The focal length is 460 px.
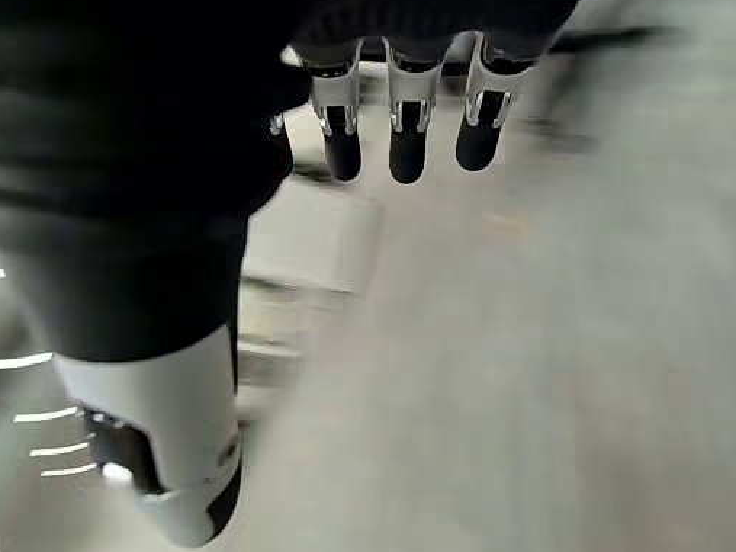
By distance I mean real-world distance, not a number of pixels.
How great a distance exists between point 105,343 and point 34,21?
0.039 metres

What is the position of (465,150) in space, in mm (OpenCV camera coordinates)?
(42, -55, 201)

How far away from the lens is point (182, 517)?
0.280 feet

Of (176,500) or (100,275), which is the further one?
(176,500)

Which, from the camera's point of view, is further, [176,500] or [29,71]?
[176,500]

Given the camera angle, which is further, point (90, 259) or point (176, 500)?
point (176, 500)

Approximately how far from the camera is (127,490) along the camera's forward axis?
82mm

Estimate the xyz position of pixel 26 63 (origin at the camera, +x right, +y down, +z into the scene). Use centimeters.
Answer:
(-3.1, -1.9, 4.2)

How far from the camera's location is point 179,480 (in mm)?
81

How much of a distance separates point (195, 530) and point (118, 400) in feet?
0.118

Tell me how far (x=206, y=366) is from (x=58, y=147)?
0.039 m

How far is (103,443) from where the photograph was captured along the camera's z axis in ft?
0.253

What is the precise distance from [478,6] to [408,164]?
13.7 centimetres

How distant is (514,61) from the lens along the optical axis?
0.120 m

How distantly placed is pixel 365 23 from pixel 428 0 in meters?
0.010

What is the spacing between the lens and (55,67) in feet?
0.138

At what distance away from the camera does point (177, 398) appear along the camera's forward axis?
0.238 feet

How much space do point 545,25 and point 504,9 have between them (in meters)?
0.010

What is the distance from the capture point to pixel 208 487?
84 mm

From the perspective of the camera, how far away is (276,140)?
0.062m

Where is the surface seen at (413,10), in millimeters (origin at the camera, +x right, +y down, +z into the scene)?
(7, -39, 68)
